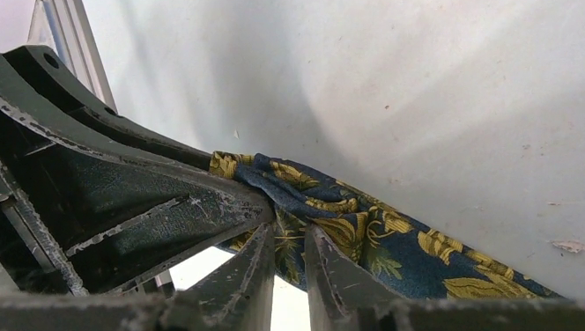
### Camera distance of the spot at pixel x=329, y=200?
5.9 inches.

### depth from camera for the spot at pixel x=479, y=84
4.8 inches.

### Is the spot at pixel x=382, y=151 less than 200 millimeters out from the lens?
Yes.

